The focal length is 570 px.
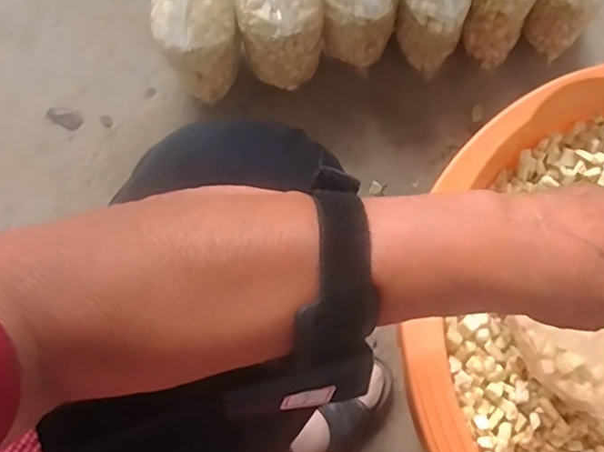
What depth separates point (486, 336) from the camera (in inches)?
20.39

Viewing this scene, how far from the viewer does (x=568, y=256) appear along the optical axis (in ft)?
0.751

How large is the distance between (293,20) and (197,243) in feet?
1.498

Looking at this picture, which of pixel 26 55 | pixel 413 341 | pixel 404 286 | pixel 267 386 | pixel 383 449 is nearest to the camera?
pixel 404 286

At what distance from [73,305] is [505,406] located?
0.419 m

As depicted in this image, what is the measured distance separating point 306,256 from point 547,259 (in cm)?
9.9

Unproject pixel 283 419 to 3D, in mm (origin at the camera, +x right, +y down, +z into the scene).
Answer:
(-9, 108, 330)

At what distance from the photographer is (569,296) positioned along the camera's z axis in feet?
0.765

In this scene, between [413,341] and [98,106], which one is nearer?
[413,341]

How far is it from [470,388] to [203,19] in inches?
19.04

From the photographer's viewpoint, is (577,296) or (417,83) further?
(417,83)

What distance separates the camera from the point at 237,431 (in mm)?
317

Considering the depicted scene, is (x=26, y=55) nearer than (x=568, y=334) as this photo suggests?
No

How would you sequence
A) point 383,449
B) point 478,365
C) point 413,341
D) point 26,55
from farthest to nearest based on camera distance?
point 26,55 → point 383,449 → point 478,365 → point 413,341

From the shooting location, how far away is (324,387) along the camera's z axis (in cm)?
26.4

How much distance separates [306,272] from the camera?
22.0cm

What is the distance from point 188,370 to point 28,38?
751mm

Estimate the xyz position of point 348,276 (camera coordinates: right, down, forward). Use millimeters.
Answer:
(18, 19, 217)

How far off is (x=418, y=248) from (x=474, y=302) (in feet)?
0.108

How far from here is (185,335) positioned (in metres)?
0.218

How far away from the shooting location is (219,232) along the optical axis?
22.2 cm

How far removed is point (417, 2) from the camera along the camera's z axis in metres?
0.624

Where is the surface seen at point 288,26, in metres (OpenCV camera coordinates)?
(-0.014, -0.217, 0.604)
